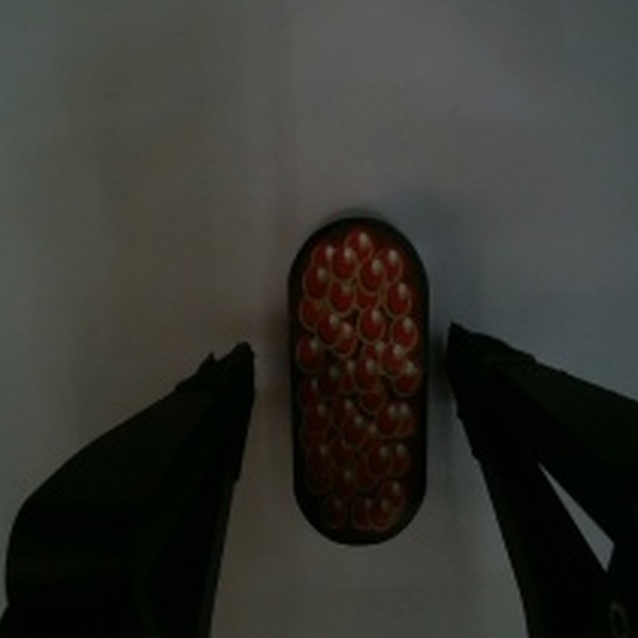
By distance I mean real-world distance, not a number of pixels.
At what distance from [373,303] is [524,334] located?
54mm

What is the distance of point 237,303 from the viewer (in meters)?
0.146

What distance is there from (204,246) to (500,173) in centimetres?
9.0

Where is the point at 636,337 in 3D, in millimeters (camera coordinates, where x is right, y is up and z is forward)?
(99, -4, 144)

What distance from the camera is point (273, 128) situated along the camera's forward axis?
0.452 ft

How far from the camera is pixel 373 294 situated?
125 mm

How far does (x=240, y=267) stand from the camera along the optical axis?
0.144m

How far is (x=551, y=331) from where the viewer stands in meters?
0.145

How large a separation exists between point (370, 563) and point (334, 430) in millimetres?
52

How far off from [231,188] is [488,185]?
0.076 m

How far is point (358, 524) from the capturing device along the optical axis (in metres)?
0.132

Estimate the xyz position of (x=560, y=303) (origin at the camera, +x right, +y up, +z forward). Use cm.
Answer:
(7.4, 0.4, 14.4)

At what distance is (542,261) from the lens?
14.2cm

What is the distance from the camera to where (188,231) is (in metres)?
0.143

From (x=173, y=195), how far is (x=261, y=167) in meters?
0.027

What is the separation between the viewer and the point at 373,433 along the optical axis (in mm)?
128

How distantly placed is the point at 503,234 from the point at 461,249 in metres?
0.013

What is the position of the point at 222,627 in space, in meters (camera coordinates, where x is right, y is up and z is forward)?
(-0.033, -0.080, 0.166)
